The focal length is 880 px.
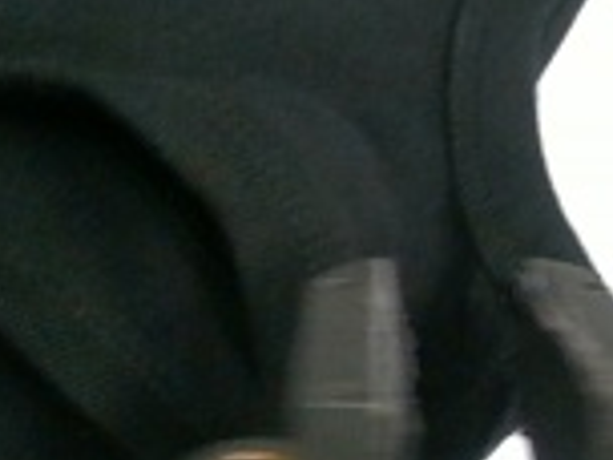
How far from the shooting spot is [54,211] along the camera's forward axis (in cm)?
11.3

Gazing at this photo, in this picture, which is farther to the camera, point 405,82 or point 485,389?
point 405,82

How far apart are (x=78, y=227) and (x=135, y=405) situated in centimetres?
2.6

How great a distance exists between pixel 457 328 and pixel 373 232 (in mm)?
21

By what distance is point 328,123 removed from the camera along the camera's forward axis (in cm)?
14.5

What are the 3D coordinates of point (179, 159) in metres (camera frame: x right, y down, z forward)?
(-0.016, -0.009, 0.116)

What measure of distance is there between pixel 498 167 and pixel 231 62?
5.0 centimetres

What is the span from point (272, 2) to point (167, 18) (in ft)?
0.075

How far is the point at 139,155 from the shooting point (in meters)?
0.121

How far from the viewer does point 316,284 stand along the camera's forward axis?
0.110 metres

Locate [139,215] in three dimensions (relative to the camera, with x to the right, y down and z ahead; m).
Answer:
(-0.022, -0.002, 0.117)

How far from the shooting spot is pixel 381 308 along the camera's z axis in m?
0.098

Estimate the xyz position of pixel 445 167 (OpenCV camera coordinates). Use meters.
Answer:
(0.025, -0.011, 0.155)

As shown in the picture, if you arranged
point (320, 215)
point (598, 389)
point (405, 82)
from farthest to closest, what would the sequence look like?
point (405, 82) → point (320, 215) → point (598, 389)

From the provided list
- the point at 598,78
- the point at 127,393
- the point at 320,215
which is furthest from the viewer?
the point at 598,78

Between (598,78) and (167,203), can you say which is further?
(598,78)

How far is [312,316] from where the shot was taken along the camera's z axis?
9.6 cm

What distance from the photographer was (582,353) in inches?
3.37

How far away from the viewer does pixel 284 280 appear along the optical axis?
114mm

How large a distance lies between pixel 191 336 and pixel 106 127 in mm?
32

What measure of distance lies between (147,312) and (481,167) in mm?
72

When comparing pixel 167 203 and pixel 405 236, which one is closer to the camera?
pixel 167 203

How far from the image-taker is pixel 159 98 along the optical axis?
122 millimetres
